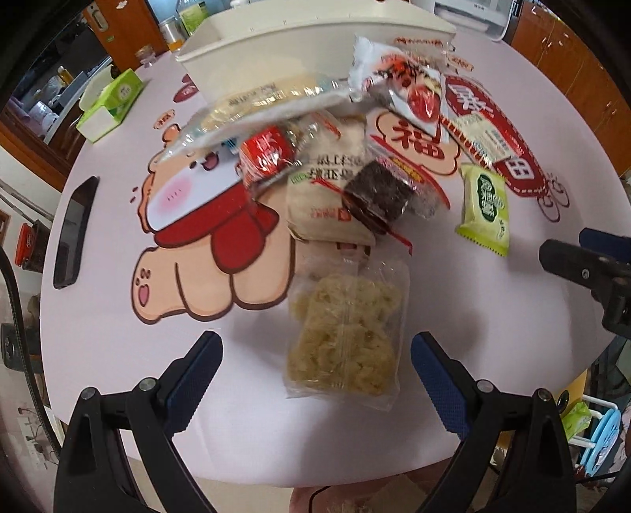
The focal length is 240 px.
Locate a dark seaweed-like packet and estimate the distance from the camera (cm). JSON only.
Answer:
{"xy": [378, 197], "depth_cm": 13.9}

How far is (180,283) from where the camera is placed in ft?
0.551

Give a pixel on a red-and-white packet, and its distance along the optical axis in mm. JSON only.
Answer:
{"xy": [410, 91], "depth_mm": 158}

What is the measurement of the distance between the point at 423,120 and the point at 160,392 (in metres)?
0.253

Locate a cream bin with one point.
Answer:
[315, 43]

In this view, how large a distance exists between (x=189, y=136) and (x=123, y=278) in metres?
0.142

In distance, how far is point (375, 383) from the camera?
4.48 inches

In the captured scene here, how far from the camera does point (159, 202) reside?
19.4 cm

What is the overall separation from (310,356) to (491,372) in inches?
5.25

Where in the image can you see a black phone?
(75, 233)

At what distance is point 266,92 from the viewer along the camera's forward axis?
5.47 inches

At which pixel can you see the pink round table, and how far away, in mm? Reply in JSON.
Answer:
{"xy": [118, 336], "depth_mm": 162}

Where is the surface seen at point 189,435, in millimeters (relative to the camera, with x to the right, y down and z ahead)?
(-95, 129, 135)

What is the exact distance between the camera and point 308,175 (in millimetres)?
165

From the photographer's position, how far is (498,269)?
14.6 cm

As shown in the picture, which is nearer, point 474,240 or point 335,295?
point 335,295

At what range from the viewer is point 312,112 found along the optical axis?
0.151 meters

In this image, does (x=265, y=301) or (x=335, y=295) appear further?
(x=265, y=301)

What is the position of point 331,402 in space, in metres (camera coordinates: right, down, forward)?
(0.011, 0.085, 0.136)

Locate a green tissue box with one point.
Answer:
[112,105]

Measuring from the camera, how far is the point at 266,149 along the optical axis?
0.486 ft

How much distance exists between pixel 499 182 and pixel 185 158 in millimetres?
293

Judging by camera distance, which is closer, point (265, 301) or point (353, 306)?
point (353, 306)
